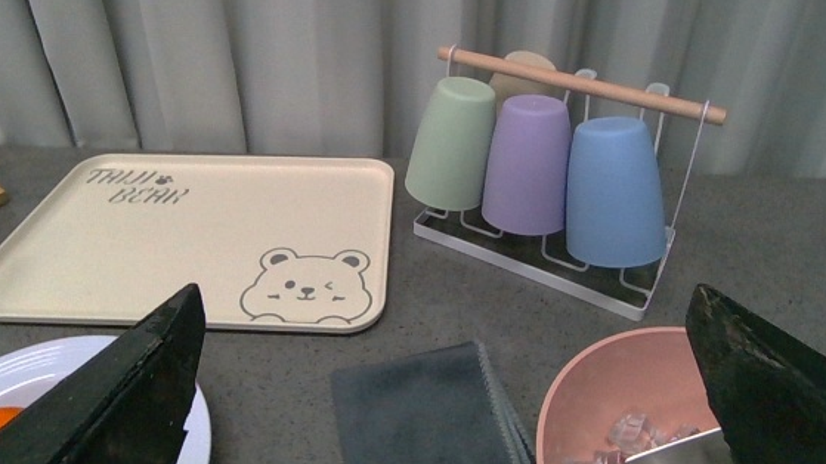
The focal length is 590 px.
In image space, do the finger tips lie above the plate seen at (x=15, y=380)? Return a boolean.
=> True.
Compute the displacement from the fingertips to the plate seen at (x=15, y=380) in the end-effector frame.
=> 27.6cm left, 27.5cm down and 21.1cm forward in the gripper frame.
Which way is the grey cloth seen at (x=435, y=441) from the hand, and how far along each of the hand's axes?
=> Shift 2.5cm right, 28.7cm down and 17.3cm forward.
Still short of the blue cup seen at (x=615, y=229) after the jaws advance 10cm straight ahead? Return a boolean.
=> true
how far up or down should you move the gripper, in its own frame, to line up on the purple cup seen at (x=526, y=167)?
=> The up/down offset of the purple cup seen at (x=526, y=167) from the tool axis, in the tool frame, is 17.4cm down.
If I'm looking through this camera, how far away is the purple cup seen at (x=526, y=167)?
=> It's 48.5cm away.
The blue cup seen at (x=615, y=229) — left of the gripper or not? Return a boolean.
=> false
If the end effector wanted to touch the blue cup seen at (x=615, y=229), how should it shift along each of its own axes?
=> In the gripper's own frame, the offset from the fingertips to the blue cup seen at (x=615, y=229) is 16.9cm right, 20.0cm down and 29.4cm forward.
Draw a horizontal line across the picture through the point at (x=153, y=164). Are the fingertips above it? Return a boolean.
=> False.
